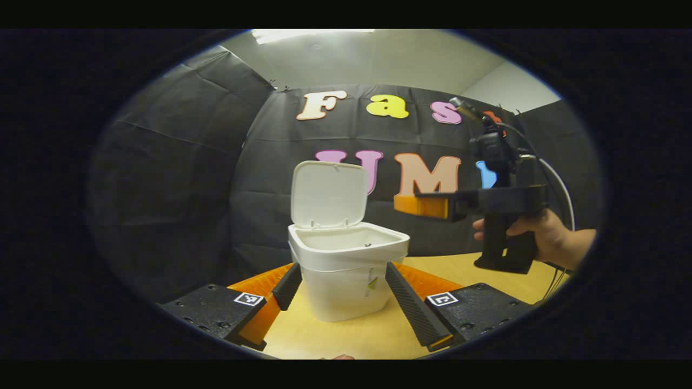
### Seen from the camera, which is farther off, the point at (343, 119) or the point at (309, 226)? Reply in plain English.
For the point at (343, 119) versus the point at (309, 226), the deeper object is the point at (343, 119).

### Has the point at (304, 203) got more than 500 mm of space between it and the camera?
No.

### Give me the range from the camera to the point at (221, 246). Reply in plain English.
The point at (221, 246) has a depth from the camera of 696 mm.

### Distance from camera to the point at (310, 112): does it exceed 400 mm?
Yes.

